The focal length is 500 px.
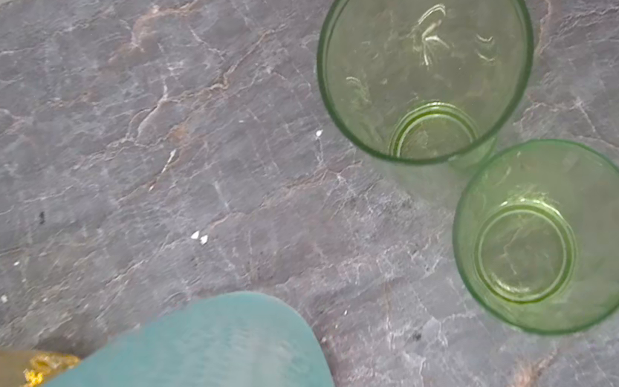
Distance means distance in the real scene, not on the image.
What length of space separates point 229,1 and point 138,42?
0.077 m

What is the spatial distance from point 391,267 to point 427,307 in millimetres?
33

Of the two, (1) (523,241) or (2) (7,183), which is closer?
(1) (523,241)

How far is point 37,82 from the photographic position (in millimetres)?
430

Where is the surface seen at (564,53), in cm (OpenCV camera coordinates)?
(16.4, -8.3, 31.5)

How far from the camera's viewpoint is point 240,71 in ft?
1.247

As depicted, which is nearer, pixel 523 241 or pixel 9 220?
pixel 523 241

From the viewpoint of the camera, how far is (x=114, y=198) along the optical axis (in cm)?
39.1

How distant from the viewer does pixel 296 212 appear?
348 mm

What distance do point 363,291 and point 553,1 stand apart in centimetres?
21.6

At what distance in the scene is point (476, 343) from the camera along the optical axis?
0.973ft

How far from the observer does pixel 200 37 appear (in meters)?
0.395

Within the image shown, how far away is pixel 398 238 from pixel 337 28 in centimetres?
14.9

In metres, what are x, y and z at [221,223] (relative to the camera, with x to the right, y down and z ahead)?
(-0.060, 0.022, 0.362)

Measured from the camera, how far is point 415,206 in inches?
12.78

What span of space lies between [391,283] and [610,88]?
179 mm

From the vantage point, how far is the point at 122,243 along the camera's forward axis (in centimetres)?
38.2

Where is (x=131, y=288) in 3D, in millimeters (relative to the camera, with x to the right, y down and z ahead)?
(-126, 66, 373)

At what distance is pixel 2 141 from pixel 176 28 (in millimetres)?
164

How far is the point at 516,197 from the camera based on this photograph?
0.994 ft
